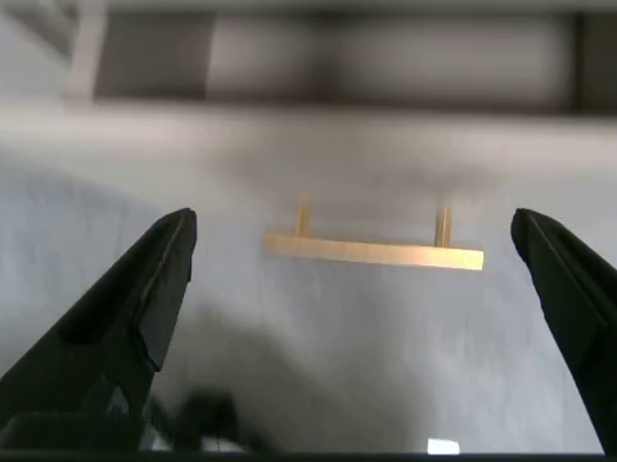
**Point (241, 312) — depth, in cm? No need to be exact. Don't use digits.**
Seventy-three centimetres

**what is distance of point (14, 203) to the camera
(in cm) No need to be exact. Don't use digits.**
Eighty-five centimetres

**Estimate depth: point (235, 321). (in cm) No need to be exact. Don't use digits.**
Seventy-three centimetres

**From where this photo was taken, how far away is point (269, 340), in cm? No need to be exact. Don't use digits.**
Seventy-one centimetres

